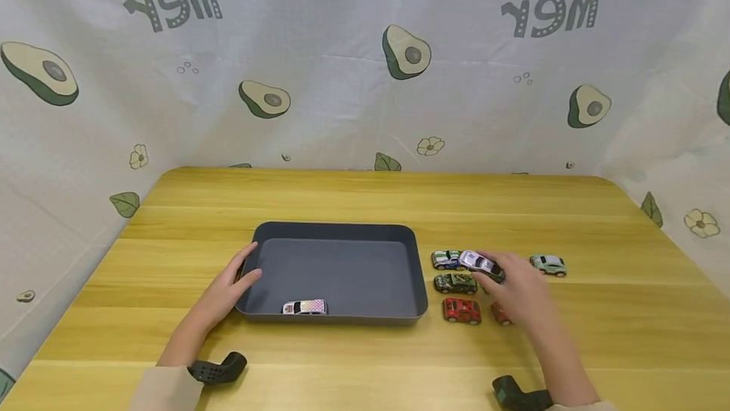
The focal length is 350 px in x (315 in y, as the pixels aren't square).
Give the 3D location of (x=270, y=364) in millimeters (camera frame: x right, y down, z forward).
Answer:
(-121, 226, 467)

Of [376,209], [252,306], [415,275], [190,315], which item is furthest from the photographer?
[376,209]

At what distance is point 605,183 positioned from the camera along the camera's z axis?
792 millimetres

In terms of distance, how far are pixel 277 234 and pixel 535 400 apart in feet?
1.414

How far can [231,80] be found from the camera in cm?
60.2

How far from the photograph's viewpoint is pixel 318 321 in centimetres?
51.3

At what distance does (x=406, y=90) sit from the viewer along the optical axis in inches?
25.31

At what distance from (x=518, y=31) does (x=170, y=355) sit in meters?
0.722

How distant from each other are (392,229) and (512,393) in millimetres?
314

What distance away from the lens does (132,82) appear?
544 mm

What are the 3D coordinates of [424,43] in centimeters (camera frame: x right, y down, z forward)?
(9.9, -29.9, 57.9)

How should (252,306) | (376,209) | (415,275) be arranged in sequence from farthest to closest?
(376,209) → (415,275) → (252,306)

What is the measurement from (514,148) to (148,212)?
2.439ft

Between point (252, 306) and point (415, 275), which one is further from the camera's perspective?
point (415, 275)

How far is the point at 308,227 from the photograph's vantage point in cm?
62.8

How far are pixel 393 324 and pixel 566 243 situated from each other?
0.360m

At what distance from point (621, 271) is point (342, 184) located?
50.6 cm

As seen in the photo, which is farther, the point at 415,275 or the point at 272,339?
the point at 415,275

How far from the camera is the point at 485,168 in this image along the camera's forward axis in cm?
79.6

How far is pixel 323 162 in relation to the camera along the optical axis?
76.9cm

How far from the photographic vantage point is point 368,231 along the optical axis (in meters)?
0.638

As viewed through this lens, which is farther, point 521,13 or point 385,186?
point 385,186

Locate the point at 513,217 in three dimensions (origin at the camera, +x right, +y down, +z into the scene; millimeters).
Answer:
(284, 25, 695)
